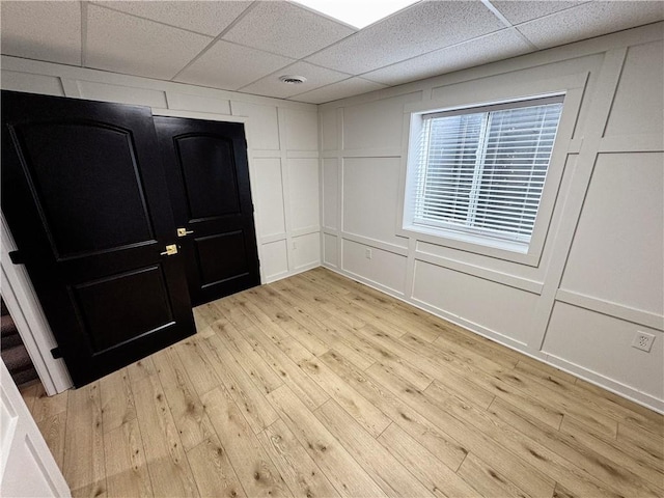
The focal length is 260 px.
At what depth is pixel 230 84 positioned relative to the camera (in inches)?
99.8

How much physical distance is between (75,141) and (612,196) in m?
3.51

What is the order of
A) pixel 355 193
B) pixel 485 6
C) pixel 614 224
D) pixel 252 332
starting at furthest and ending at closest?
pixel 355 193
pixel 252 332
pixel 614 224
pixel 485 6

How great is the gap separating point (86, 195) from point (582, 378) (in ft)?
12.7

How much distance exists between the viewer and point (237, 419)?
5.62 ft

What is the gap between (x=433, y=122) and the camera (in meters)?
2.59

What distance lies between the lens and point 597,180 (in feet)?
5.58

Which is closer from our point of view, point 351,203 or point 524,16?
point 524,16

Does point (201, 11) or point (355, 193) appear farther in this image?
point (355, 193)

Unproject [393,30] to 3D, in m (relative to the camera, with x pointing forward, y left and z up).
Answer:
(1.48, -0.35, 1.24)

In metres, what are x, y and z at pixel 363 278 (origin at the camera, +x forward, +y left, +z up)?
(3.58, -0.44, -0.41)

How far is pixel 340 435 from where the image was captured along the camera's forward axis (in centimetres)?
161

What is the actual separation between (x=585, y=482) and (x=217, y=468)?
197 centimetres

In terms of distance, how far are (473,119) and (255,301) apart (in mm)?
2959

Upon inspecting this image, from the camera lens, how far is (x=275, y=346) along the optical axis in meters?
2.40

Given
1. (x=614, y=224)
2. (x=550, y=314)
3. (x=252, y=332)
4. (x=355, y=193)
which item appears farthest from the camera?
(x=355, y=193)

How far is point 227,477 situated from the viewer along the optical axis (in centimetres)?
140

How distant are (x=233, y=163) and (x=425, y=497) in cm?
320

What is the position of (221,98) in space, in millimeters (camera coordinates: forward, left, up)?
(2758, 1171, 1600)

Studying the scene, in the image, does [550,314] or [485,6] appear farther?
[550,314]

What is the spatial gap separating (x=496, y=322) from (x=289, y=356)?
1889 mm

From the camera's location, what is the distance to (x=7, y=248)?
1.61m

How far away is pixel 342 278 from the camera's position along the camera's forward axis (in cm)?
379
